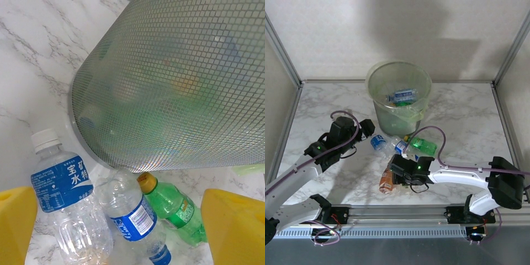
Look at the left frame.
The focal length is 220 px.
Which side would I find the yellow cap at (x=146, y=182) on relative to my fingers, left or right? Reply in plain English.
Relative to the end effector, the yellow cap at (x=146, y=182) falls on the right.
